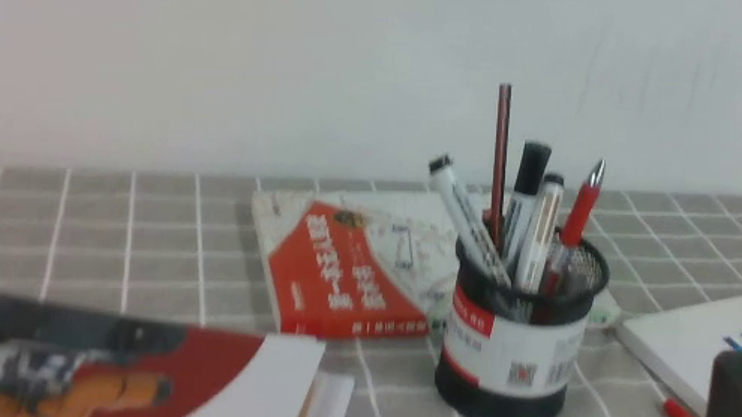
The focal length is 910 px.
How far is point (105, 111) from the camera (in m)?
0.695
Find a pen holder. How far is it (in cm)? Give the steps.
Pixel: (513, 341)
Edges: (449, 318), (580, 340)
Span in pixels = √((580 − 449)² + (340 − 318)²) = 133 px
Actual span ≈ 7.5 cm
Depth = focal length × actual span / span in pixels = 910 × 7.5 / 133 = 51.3 cm
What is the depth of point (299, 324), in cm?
55.7
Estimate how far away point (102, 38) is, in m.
0.664
